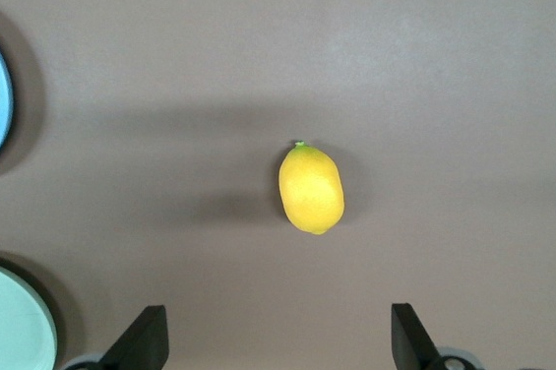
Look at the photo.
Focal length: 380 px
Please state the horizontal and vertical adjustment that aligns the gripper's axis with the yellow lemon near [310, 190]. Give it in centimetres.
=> 1.7 cm to the right; 2.1 cm up
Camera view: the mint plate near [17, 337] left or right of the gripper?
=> left
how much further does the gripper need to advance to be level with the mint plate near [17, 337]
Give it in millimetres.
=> approximately 260 mm
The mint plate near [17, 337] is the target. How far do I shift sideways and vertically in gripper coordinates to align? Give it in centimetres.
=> 32.1 cm to the left; 16.4 cm down
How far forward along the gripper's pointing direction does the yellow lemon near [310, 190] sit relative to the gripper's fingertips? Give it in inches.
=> approximately 7.2 in
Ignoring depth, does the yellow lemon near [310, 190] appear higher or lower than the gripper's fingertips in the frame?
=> higher
